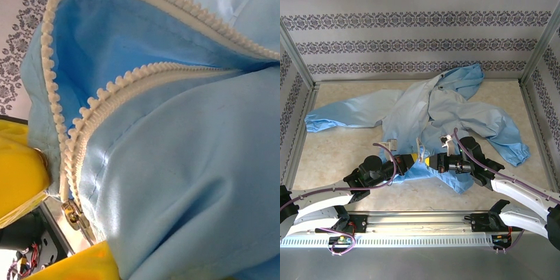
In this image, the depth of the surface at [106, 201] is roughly 7.7 cm.
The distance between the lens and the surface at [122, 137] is 8.3 cm.
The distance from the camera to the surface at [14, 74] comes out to 64.5 cm.
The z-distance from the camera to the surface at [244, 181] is 7.2 cm.
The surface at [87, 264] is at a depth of 7.1 cm.
